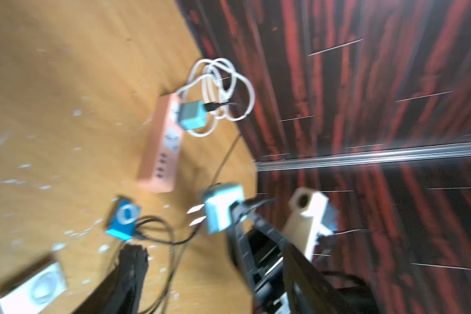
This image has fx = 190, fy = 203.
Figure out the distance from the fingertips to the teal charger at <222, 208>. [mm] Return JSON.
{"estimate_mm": 99}
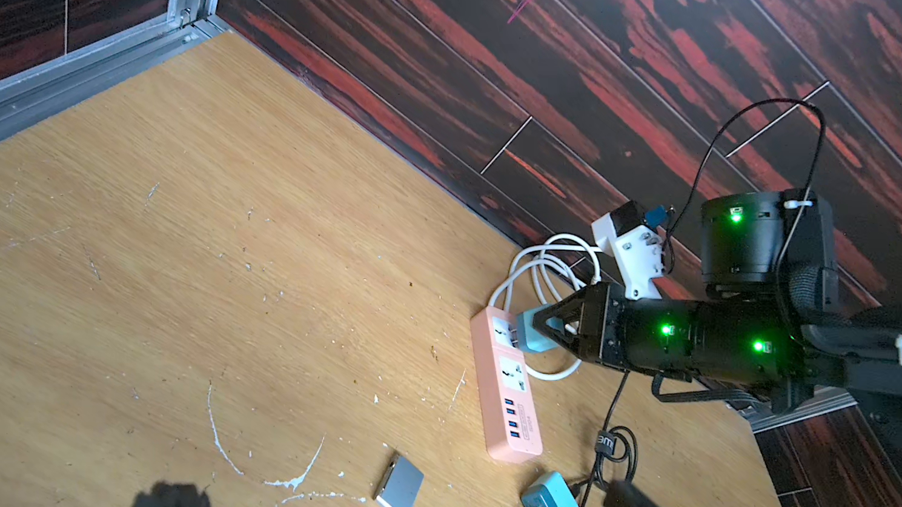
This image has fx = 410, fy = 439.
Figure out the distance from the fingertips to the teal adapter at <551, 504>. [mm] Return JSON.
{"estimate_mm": 355}
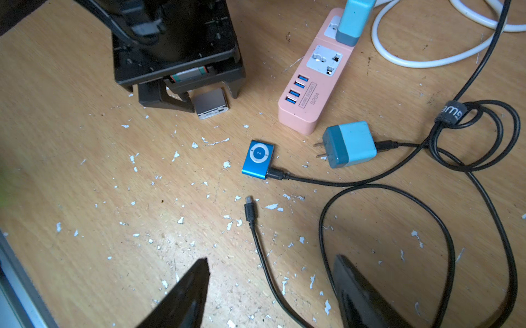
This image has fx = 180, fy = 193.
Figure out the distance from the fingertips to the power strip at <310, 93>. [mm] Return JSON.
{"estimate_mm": 176}
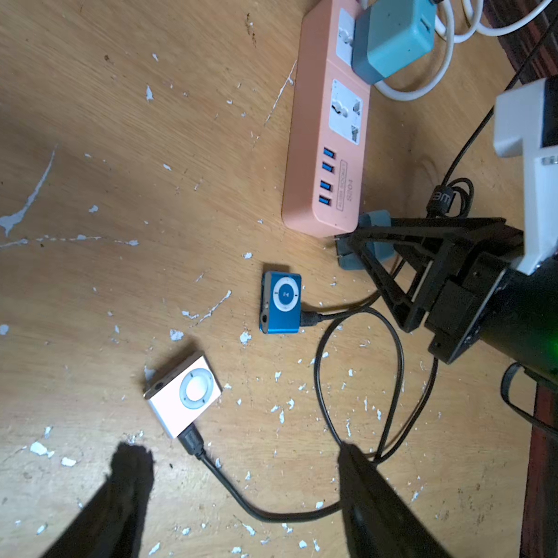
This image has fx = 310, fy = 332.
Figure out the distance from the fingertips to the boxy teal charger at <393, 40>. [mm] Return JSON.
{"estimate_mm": 248}
